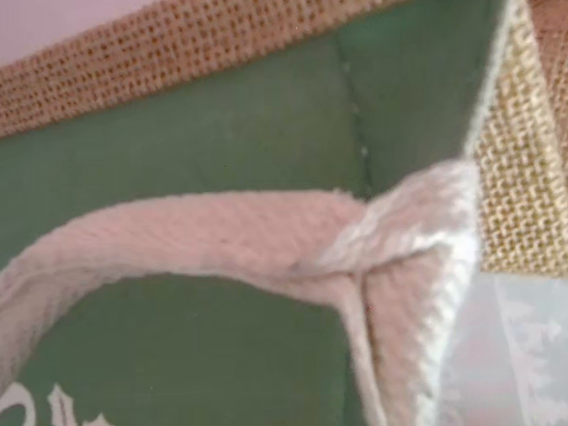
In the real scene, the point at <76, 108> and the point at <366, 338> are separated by 7.5 cm, point to point.
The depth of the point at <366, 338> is 7.0 cm.
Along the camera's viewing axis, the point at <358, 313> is 7.1 cm out.
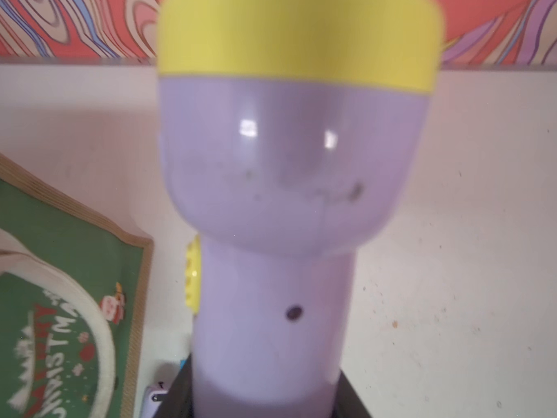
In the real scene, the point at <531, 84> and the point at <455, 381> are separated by 45.1 cm, point to point.
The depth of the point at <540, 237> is 39.5 cm.
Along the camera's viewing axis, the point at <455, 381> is 33.0 cm out.
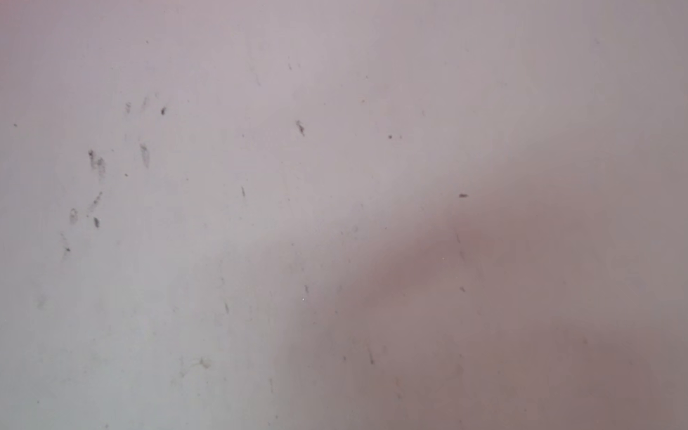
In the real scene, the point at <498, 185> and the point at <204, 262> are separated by 11.2 cm, point to point.
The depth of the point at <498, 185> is 15.8 cm.
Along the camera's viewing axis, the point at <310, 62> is 20.9 cm out.
